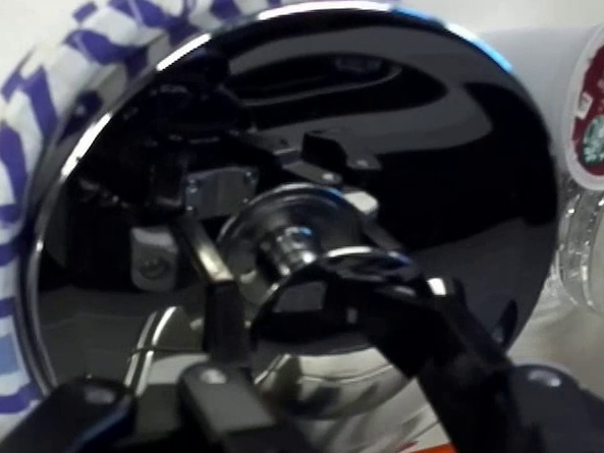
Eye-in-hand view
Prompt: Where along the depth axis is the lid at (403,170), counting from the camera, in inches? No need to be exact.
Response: Depth: 7 in.

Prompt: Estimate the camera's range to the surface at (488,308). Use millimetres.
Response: I'd estimate 190 mm.

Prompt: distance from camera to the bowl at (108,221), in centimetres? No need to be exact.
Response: 14 cm or so.

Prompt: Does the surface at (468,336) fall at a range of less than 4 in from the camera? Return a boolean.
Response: False

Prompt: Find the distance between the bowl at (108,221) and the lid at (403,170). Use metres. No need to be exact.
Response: That's roughly 0.07 m.

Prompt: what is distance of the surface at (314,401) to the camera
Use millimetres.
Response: 173 mm or so.

